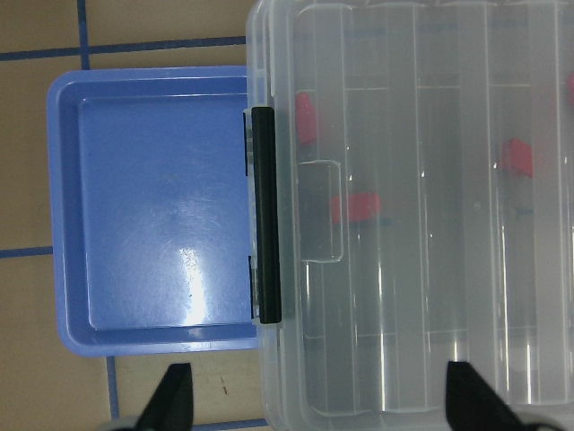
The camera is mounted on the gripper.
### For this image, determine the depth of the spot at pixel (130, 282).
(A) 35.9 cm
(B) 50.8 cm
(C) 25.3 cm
B

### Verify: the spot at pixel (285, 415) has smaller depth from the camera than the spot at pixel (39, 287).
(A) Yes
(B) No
A

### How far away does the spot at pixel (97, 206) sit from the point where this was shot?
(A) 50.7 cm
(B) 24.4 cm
A

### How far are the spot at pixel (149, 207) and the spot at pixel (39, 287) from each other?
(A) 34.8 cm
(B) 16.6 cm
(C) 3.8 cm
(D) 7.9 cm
B

